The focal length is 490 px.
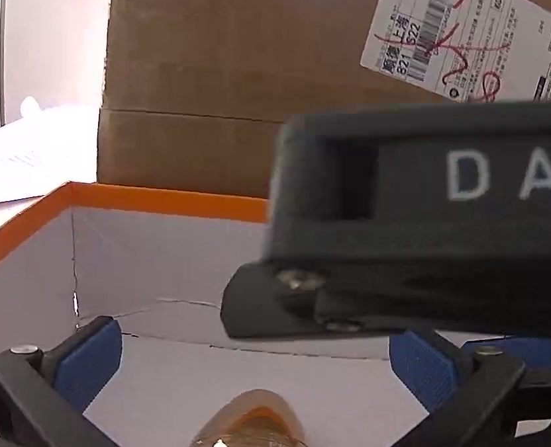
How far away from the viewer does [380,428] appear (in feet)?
0.875

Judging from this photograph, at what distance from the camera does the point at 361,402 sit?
0.938 feet

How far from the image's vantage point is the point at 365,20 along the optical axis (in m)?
0.253

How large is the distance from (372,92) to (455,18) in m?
0.067

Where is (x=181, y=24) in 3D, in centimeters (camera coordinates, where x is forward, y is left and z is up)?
(24.8, 5.0, 10.7)

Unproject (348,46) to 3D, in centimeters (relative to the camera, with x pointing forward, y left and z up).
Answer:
(25.8, -4.0, 9.7)

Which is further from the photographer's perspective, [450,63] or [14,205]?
[14,205]

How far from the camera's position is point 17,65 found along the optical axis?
148.8cm

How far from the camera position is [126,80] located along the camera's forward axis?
25.7 centimetres

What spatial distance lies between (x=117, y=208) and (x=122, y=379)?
0.104 metres

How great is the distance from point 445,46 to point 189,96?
148mm

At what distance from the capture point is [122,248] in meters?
0.293

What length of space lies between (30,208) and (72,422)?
0.182m

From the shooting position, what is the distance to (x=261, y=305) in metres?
0.115

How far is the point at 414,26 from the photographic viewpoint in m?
0.255

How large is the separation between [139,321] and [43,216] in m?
0.104

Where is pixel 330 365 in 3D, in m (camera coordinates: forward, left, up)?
(0.316, -0.037, -0.094)

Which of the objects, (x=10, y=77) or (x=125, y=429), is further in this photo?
(x=10, y=77)

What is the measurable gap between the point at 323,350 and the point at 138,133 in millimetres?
183

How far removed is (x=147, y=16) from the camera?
0.802 feet

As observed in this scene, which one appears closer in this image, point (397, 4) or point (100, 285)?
point (397, 4)

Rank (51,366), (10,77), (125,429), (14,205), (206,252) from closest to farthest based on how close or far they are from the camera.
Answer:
(51,366) → (125,429) → (206,252) → (14,205) → (10,77)

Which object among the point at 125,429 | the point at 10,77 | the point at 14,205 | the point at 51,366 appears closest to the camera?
the point at 51,366
